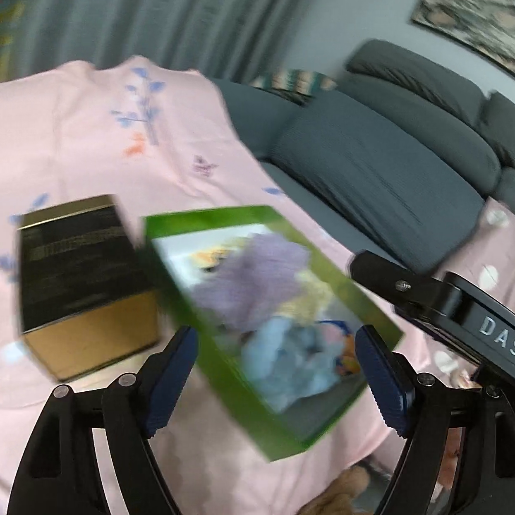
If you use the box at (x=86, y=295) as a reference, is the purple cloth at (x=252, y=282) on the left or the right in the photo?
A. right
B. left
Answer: A.
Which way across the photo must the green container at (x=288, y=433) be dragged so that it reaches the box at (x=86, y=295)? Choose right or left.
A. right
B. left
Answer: B.
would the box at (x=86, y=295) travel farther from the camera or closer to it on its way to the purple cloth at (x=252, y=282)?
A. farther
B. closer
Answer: A.
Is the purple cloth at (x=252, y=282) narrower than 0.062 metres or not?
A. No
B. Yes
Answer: A.
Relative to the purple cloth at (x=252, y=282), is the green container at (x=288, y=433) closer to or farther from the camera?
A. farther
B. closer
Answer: B.
